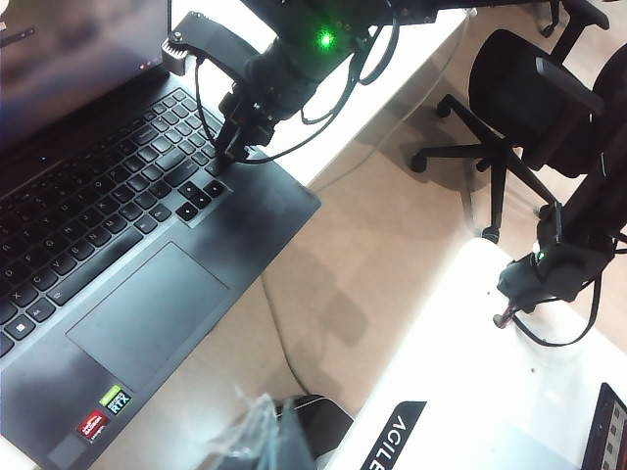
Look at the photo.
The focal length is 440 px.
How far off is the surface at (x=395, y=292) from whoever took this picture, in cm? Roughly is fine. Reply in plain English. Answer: In camera coordinates, the surface at (x=395, y=292) has a depth of 145 centimetres.
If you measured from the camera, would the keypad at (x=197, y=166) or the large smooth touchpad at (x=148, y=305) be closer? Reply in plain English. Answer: Between the large smooth touchpad at (x=148, y=305) and the keypad at (x=197, y=166), the nearer to the camera turns out to be the large smooth touchpad.
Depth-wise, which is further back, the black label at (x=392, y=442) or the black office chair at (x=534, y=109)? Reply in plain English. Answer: Ranking the black label at (x=392, y=442) and the black office chair at (x=534, y=109) by depth, the farther comes out as the black office chair.
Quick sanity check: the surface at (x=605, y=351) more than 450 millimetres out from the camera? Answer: yep
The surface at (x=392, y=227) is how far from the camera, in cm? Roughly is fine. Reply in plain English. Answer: The surface at (x=392, y=227) sits 157 centimetres from the camera.
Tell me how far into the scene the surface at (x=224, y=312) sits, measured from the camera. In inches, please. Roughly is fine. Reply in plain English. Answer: The distance between the lens and the surface at (x=224, y=312) is 17 inches.
